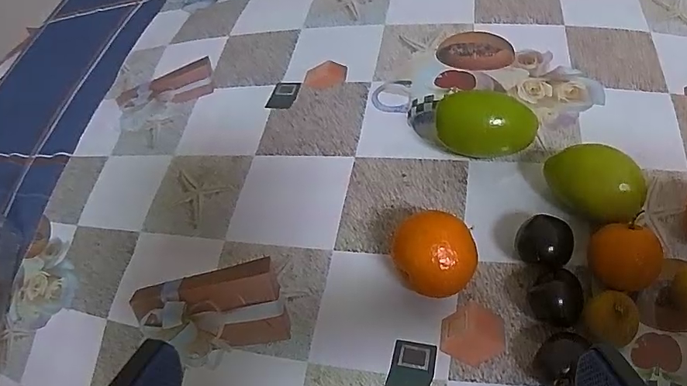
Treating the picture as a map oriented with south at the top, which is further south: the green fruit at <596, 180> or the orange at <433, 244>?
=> the green fruit
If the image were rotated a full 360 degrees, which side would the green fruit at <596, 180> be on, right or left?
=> right
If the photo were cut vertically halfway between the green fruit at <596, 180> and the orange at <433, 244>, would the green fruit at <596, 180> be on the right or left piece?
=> right
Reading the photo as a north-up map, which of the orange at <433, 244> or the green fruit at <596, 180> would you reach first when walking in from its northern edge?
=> the green fruit
